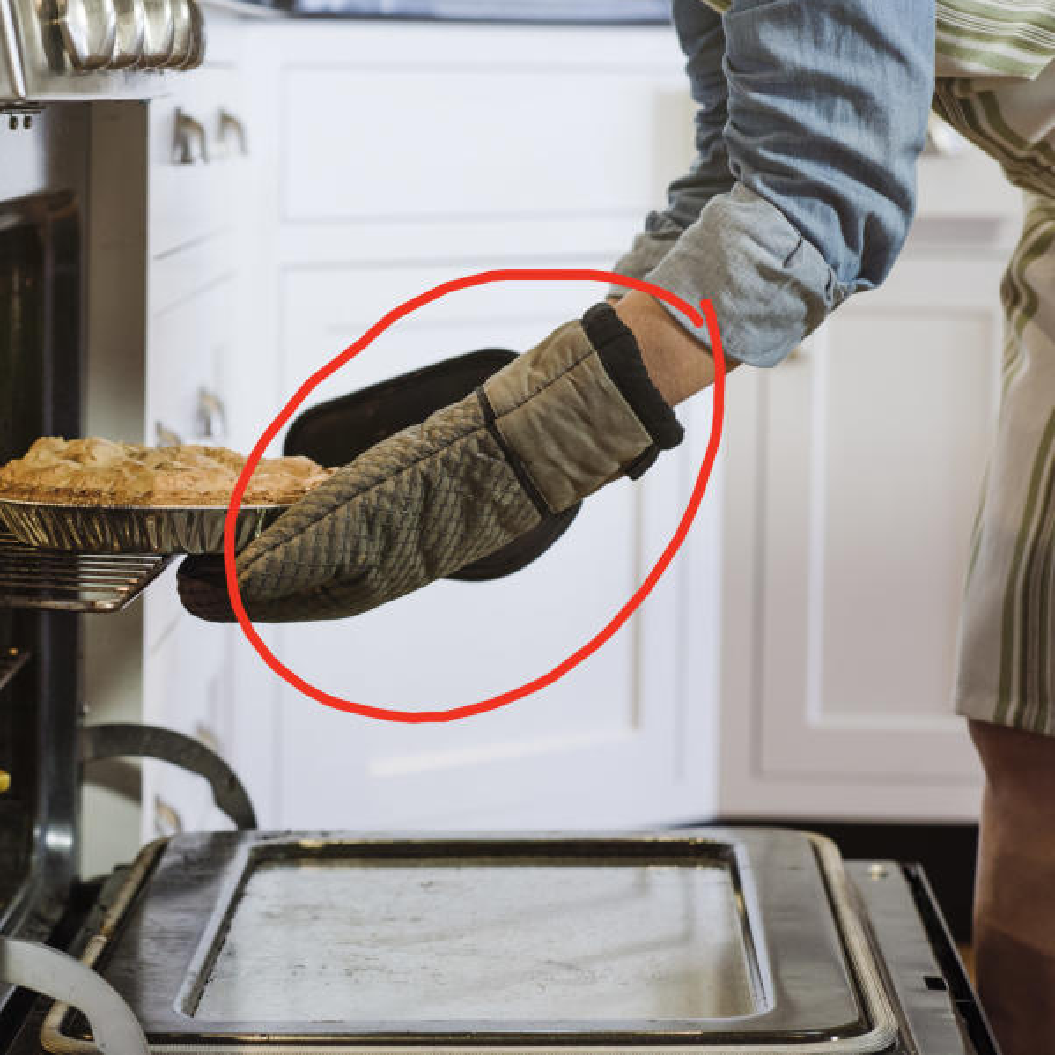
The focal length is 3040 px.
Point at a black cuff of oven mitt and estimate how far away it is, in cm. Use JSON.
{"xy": [633, 384], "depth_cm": 182.8}
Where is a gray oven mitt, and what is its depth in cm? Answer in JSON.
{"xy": [453, 483], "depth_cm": 186.1}
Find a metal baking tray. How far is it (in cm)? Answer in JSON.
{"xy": [131, 527], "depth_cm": 196.4}
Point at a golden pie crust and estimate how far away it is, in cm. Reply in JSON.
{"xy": [148, 474], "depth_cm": 199.7}
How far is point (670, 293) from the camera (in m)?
1.84
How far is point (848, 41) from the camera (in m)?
1.82
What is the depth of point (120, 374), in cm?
234.4
